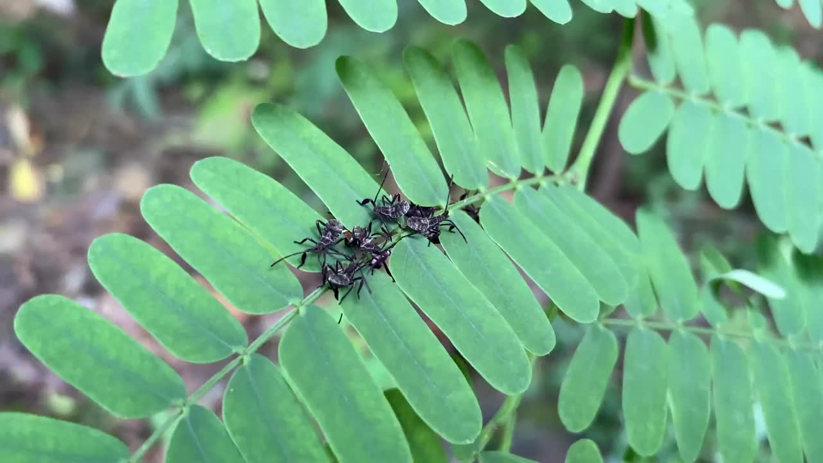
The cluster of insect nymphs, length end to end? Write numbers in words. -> Three centimetres
